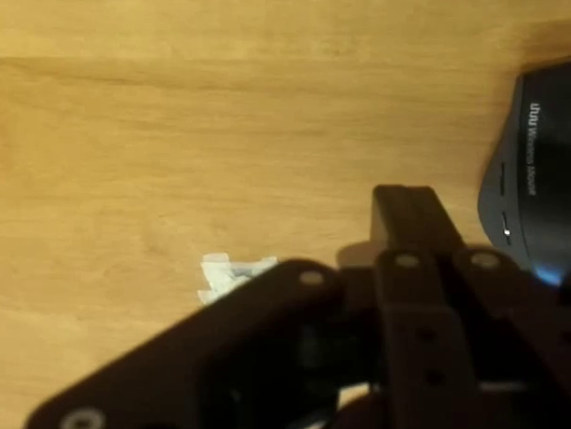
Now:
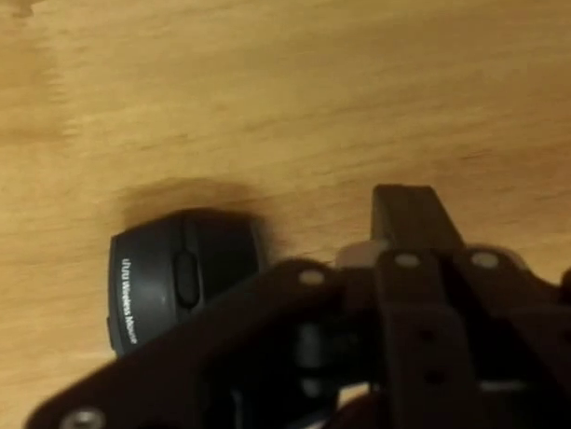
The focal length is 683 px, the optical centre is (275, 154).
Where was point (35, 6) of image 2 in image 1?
out of view
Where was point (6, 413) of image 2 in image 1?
[325, 238]
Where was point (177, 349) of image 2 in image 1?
on the gripper
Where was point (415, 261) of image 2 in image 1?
on the gripper
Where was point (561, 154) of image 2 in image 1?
out of view
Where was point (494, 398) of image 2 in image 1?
on the gripper
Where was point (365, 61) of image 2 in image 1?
out of view
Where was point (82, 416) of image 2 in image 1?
on the gripper
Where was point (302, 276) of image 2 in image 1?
on the gripper
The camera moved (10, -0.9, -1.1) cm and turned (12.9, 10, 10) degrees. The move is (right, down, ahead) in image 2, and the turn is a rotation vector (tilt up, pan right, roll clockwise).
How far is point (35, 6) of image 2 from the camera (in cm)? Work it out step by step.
Match in image 1: out of view, so can't triangulate
Depth ~ 22.7 cm
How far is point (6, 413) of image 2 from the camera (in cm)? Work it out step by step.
Match in image 1: (325, 238)
Lens distortion: small
Corrected for the turn = (325, 238) rotated by (-12.9, -10, -10) degrees = (234, 401)
Disparity in x = 234 - 6 = 228 px
Pixels from centre = 234 - 275 = -41 px
Depth = (focal length * move right - pixels from centre * move ahead) / disparity = (683 * 10 - (-41) * (-1.1)) / 228 = (6830 - 45.1) / 228 = 6784.9 / 228 = 29.8 cm
